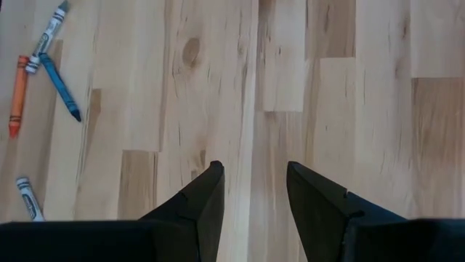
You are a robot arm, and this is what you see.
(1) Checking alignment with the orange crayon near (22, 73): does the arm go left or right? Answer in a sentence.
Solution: With respect to the fingers, the orange crayon near (22, 73) is located on the left.
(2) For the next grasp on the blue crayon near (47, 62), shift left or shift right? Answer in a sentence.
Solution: Compared with the jaws, the blue crayon near (47, 62) is off to the left.
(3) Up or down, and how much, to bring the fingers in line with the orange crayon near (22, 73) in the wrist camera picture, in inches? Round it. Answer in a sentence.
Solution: The TCP, moving up or down in the tool frame to center on the orange crayon near (22, 73), needs to go 1 inch up.
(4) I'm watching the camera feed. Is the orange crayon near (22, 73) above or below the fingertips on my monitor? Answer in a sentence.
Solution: In the image, the orange crayon near (22, 73) is above the fingertips.
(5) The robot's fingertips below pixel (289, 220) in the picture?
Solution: No.
